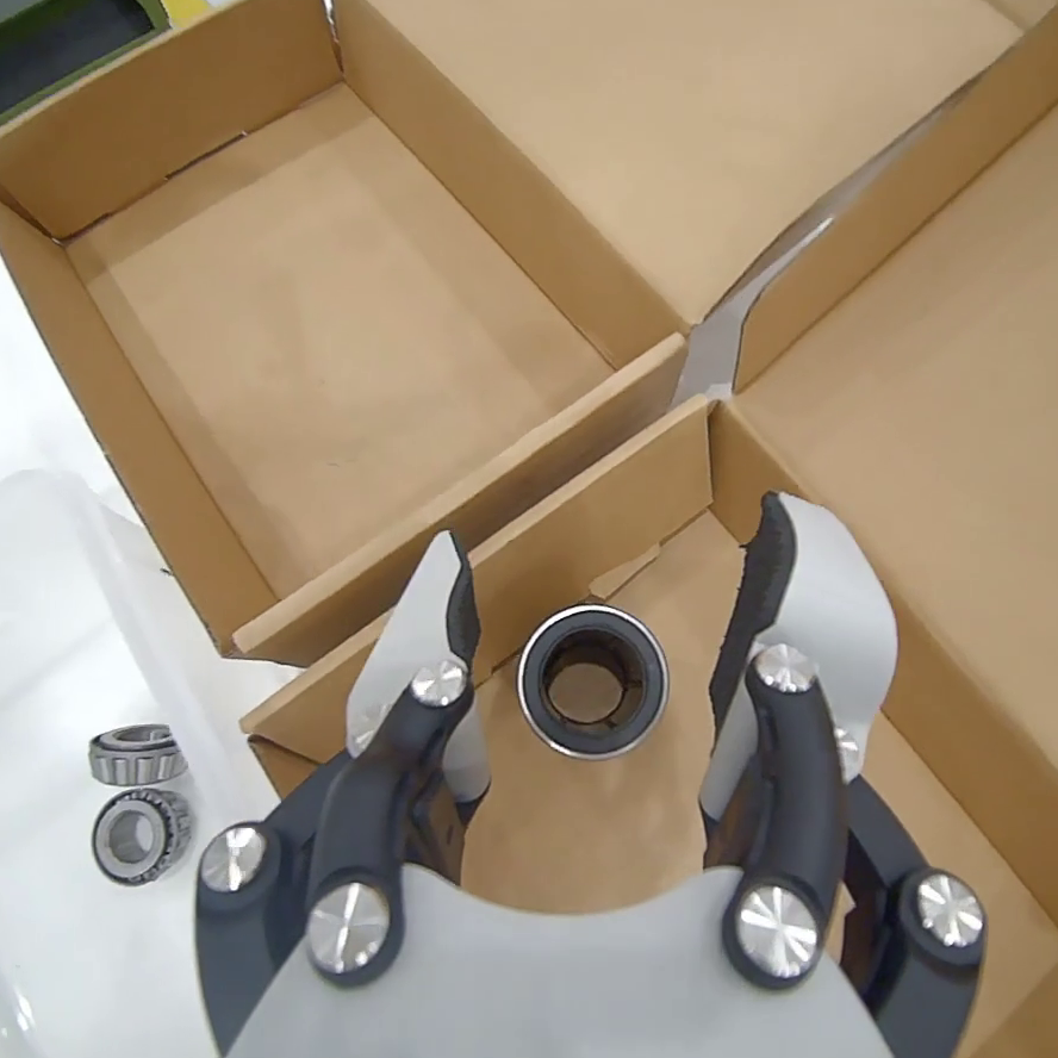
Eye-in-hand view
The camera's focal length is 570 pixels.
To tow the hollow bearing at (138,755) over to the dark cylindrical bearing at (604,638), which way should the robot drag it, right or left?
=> Right
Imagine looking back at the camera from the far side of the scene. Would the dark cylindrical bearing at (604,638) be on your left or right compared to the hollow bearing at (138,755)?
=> Left
